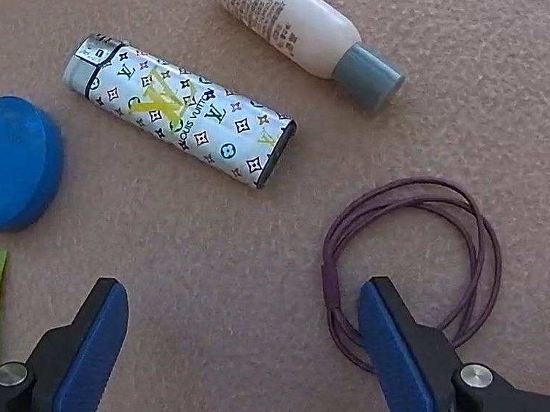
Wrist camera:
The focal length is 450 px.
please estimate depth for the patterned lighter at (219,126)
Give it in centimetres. 13.1 cm
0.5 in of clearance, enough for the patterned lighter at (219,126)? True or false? False
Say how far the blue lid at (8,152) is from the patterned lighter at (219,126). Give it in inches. 3.1 in
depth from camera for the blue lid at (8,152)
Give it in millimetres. 145 mm
